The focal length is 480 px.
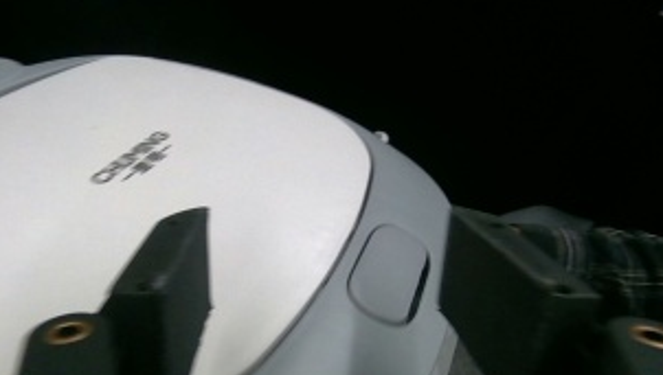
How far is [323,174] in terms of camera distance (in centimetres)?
18.8

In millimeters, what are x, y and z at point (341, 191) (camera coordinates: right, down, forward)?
(3, 2, 180)

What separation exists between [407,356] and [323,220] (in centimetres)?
5.4

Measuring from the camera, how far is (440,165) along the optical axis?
1.412 metres

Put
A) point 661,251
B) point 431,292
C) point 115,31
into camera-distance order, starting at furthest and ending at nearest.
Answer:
point 115,31 → point 661,251 → point 431,292

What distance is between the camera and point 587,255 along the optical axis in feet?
1.433

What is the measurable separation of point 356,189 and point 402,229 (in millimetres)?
25

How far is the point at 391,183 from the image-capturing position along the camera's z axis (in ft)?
0.622

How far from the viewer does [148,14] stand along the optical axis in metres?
1.239

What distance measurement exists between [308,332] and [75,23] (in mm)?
1442

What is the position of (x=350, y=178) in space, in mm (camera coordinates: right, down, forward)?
(7, -3, 187)

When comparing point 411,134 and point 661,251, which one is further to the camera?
point 411,134

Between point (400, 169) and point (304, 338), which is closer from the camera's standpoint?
point (304, 338)

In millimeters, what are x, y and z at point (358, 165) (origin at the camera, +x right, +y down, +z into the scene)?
(11, -9, 196)

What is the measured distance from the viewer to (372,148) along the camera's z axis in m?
0.210

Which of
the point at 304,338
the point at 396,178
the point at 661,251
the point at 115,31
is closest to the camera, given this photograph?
the point at 304,338

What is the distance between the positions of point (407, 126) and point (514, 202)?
41.8 centimetres

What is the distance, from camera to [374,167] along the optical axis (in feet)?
0.641

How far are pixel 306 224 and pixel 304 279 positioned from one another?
25mm

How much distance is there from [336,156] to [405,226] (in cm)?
4.6

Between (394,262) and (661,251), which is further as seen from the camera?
(661,251)

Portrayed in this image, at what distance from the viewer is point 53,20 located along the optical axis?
128.7 centimetres

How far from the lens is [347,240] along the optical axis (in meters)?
0.158
